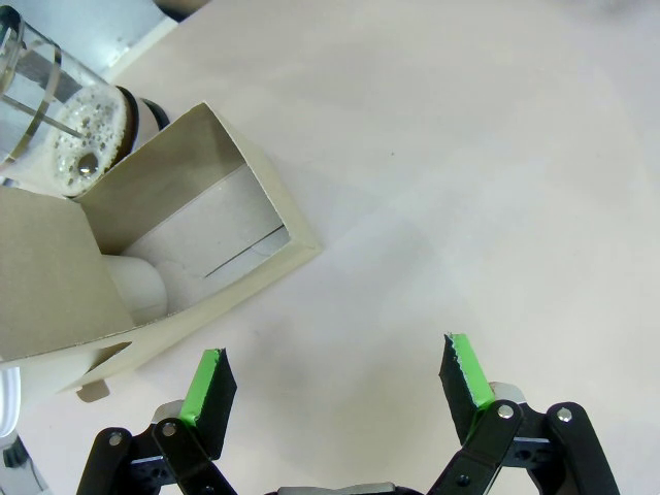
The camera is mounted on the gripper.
Would you say point column 578, row 388 or the drink seen at column 88, row 139 is farther from the camera?
Answer:
Probably point column 578, row 388.
Give the 3D distance separating point column 229, row 272 and the brown cardboard carrier seen at column 222, row 175.
Answer:
About 6.8cm apart.
From where this photo was taken, how far away is point column 134, row 232?
Answer:
I'd estimate 24.8cm.
Estimate depth: the brown cardboard carrier seen at column 222, row 175.
Answer:
Its depth is about 25.3cm.
For point column 556, row 255 and point column 129, row 57, which is farther from the camera?
Answer:
Point column 129, row 57 is more distant.
How much distance separates the camera from point column 572, row 154?
Answer:
Estimated at 22.9cm.
Quick one: depth of point column 229, row 272?
Answer:
Roughly 25.2cm from the viewpoint.
Is point column 403, row 192 less than 50cm from the camera? Write 1 for yes and 0 for no.
Answer:
1
